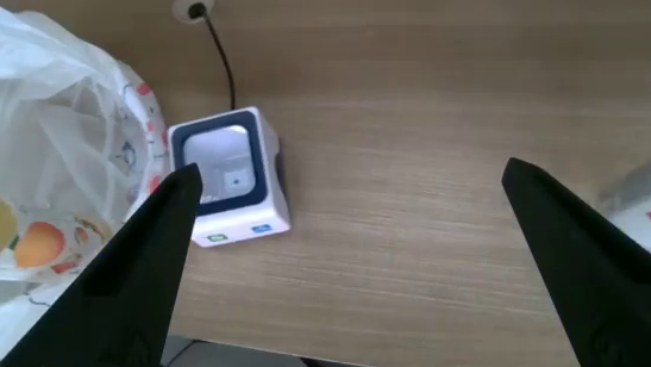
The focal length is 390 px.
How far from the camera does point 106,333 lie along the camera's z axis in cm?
6.7

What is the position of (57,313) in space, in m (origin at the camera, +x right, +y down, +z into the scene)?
(-0.050, 0.024, 0.070)

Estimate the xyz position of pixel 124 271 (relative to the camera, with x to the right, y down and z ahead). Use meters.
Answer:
(-0.045, 0.019, 0.084)

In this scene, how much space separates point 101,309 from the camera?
2.83 inches

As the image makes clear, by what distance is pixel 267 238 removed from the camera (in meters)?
0.359

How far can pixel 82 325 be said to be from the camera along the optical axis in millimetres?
68

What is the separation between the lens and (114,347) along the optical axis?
0.069 metres

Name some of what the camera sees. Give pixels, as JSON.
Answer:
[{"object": "scanner", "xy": [226, 176]}, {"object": "bag", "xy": [48, 123]}]

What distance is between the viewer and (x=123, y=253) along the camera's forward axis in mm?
86

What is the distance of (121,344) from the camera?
71 millimetres

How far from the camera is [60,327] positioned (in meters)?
0.068
